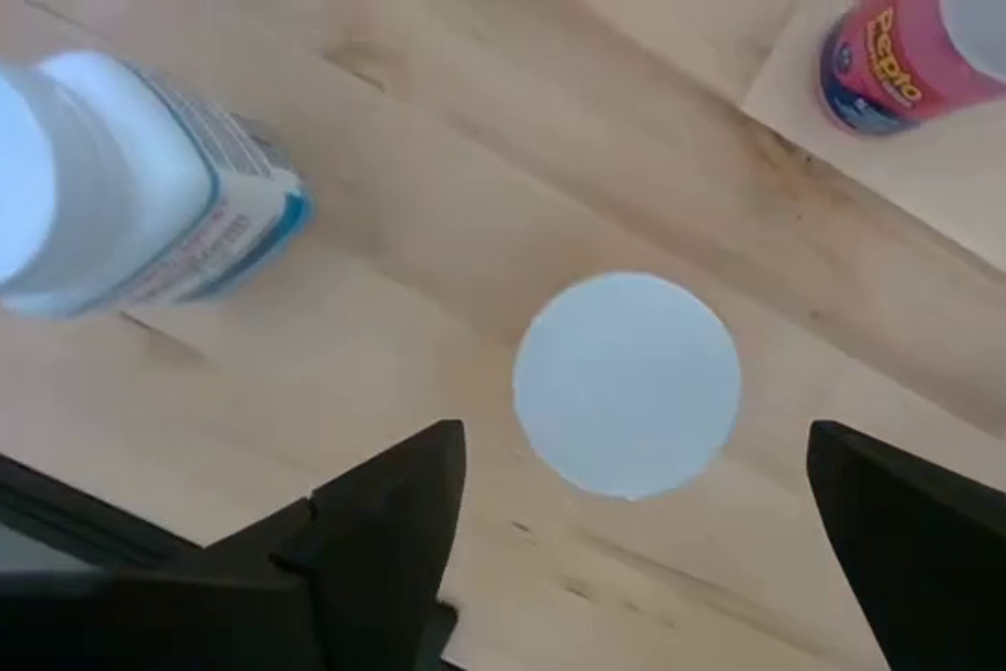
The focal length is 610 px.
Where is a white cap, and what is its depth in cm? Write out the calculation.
Pixel: (625, 360)
Opposite edges: (538, 314), (713, 453)
Size in pixels = √((713 - 538)² + (453 - 314)²) = 223 px
Physical size ≈ 4.1 cm
Distance = focal length × physical size / size in pixels = 610 × 4.1 / 223 = 11.2 cm
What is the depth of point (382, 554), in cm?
7.3
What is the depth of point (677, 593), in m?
0.193
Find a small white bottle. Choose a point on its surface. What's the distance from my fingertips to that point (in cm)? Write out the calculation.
Where the fingertips would meet: at (645, 446), depth ≈ 10.9 cm
Small white bottle: at (153, 202), depth ≈ 11.1 cm
Ahead = object depth - fingertip depth = 11.1 - 10.9 = 0.2 cm
Right of the fingertips ≈ -9.0 cm
Down from the fingertips ≈ -4.4 cm
Straight-line distance = √(ahead² + right² + down²) = √(0.2² + (-9.0)² + (-4.4)²) = 10.0 cm
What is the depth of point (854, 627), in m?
0.197
